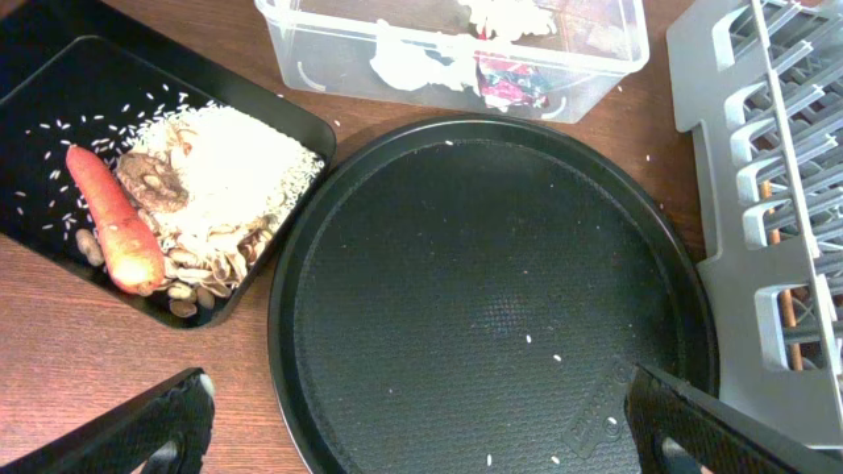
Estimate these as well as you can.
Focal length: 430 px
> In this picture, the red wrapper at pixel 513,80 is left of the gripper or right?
right
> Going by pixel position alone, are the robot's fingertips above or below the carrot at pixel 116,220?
below
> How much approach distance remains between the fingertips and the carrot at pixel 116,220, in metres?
approximately 0.195 metres
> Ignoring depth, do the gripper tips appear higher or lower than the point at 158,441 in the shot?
higher
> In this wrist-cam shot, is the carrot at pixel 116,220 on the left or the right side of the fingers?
left
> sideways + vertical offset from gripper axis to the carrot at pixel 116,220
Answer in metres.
left 0.210 metres; down 0.045 metres
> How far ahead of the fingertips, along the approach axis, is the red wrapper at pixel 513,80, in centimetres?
approximately 31.6 centimetres
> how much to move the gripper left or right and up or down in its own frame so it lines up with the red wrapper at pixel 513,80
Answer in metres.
right 0.077 metres; up 0.032 metres
